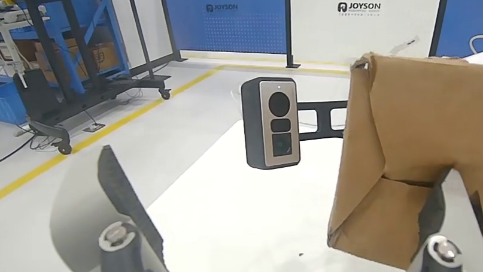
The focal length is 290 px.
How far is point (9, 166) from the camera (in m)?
1.689
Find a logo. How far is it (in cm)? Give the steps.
Location: (349, 9)
Edges: (337, 9), (380, 9)
Span in pixels = 380 - 337 = 43 px
Actual span ≈ 39.3 cm
Depth = focal length × actual span / span in pixels = 290 × 39.3 / 43 = 265.0 cm
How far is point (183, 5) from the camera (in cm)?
319.6
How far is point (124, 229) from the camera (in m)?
0.080
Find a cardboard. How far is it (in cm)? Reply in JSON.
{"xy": [418, 117], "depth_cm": 11.3}
